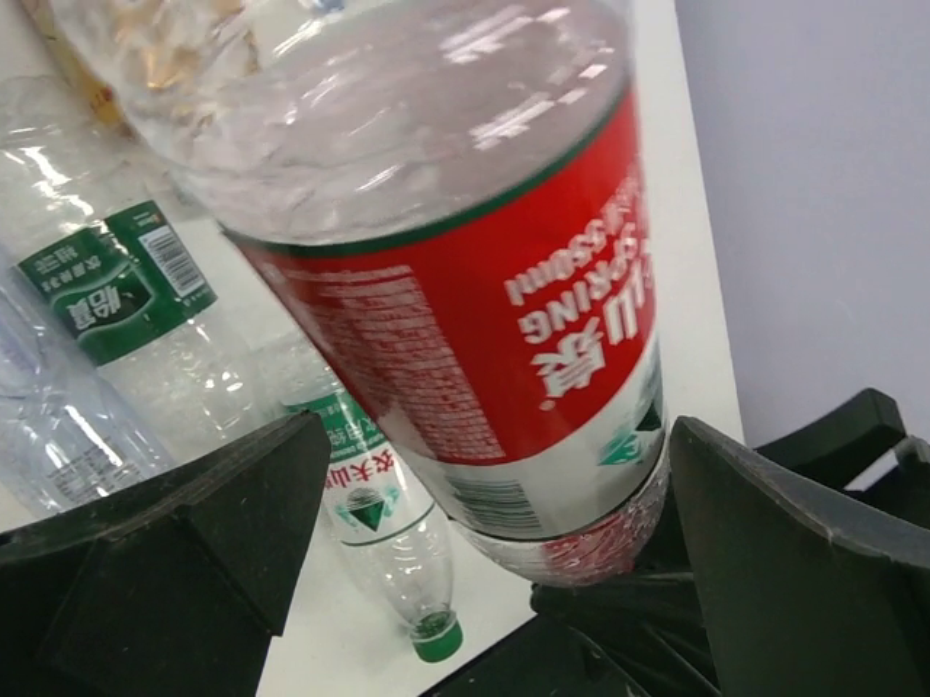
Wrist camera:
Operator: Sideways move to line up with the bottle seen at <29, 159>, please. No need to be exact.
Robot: 20 cm to the left.
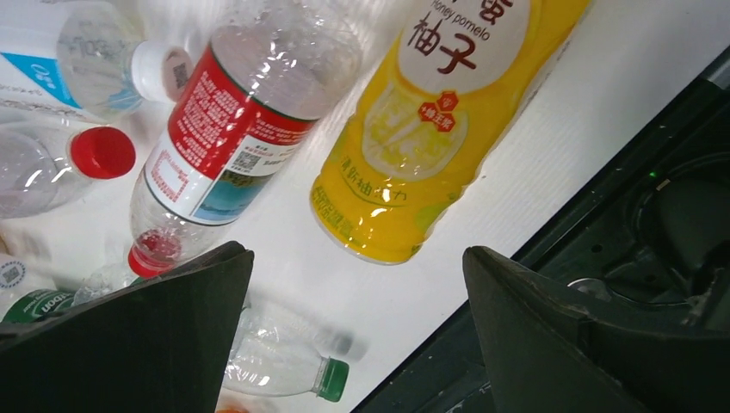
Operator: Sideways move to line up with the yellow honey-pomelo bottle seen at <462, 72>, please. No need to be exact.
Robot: 4 cm to the right.
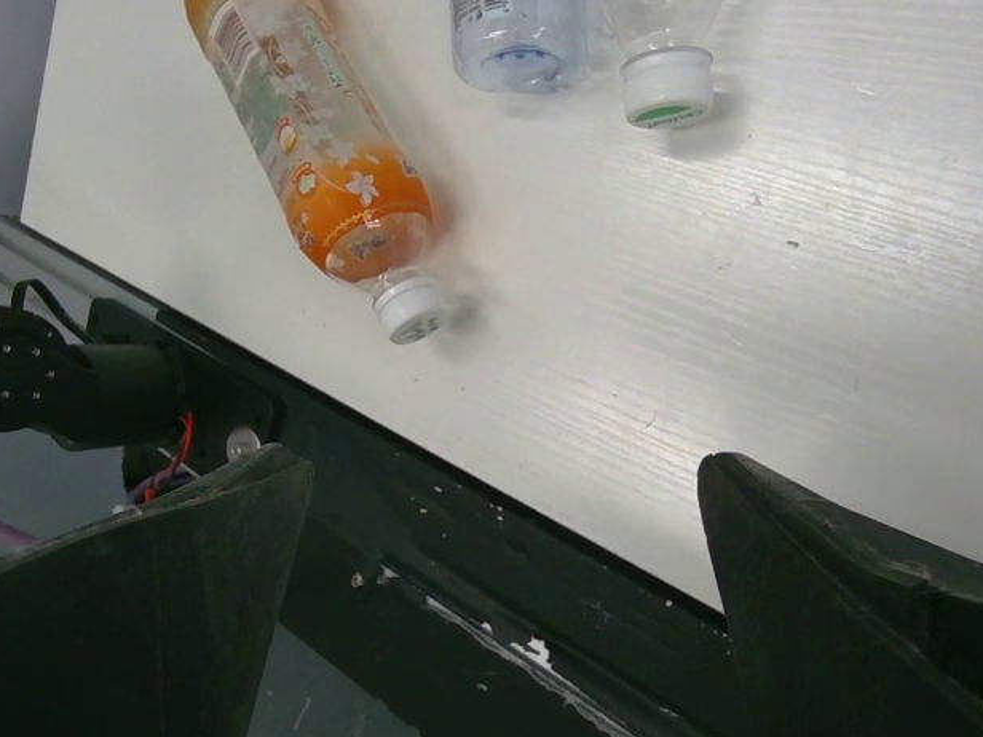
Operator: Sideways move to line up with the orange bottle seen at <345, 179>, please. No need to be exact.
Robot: 7 cm to the left.
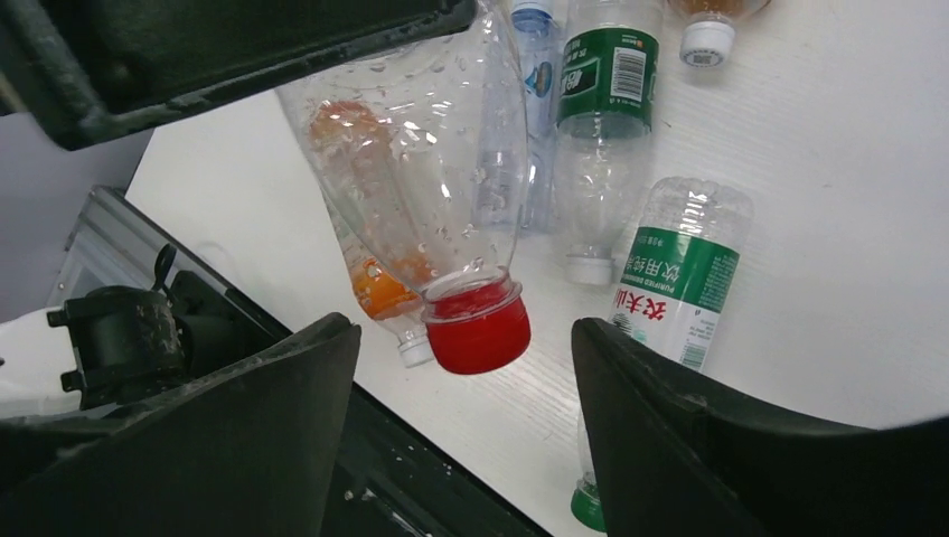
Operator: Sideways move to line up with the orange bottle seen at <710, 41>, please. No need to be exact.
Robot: 15 cm to the right.
